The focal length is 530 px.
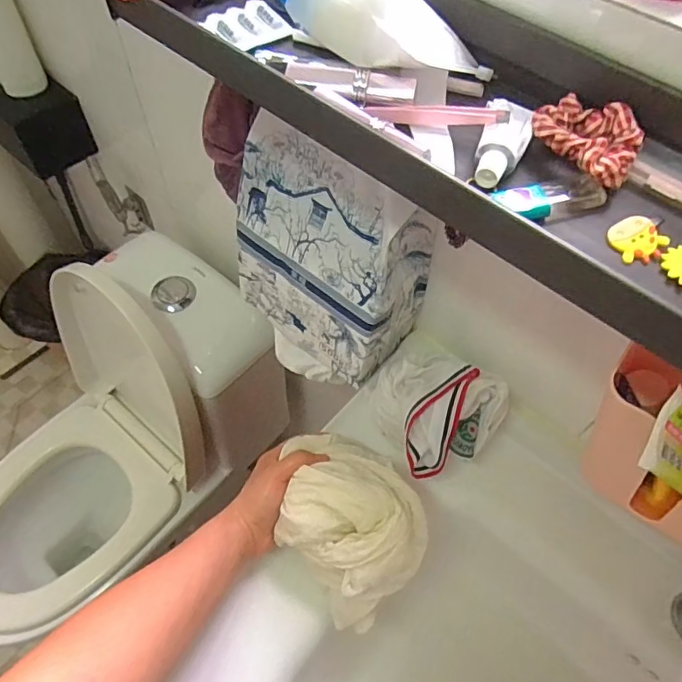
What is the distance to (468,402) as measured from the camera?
538 millimetres

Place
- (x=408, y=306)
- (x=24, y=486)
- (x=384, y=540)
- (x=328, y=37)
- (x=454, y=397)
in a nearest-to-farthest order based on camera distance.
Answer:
(x=328, y=37) → (x=384, y=540) → (x=454, y=397) → (x=408, y=306) → (x=24, y=486)

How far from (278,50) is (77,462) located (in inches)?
38.69

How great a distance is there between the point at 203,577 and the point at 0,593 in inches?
29.15

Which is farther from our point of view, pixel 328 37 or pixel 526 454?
pixel 526 454

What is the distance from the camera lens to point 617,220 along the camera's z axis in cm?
32.0

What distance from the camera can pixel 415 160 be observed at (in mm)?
315

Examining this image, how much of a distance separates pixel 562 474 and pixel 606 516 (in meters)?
0.060

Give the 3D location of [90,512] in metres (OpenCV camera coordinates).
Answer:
(-0.546, 0.375, 1.159)

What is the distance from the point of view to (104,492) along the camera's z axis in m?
1.172

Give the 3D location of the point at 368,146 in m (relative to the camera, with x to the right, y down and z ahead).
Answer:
(0.017, -0.122, 0.333)

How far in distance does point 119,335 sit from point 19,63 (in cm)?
48.1

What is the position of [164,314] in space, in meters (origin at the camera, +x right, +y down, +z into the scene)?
(-0.282, -0.043, 0.851)

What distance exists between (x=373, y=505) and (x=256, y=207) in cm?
33.4

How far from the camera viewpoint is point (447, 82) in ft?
1.201

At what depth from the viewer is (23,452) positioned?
3.425 ft

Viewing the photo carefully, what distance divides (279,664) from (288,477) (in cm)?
17.7

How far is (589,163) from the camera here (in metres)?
0.308

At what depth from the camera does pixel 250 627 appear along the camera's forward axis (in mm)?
509

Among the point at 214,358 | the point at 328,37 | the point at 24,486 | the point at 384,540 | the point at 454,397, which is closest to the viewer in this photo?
the point at 328,37

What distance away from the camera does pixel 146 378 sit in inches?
42.02

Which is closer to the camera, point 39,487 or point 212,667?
point 212,667

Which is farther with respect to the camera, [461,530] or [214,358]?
[214,358]
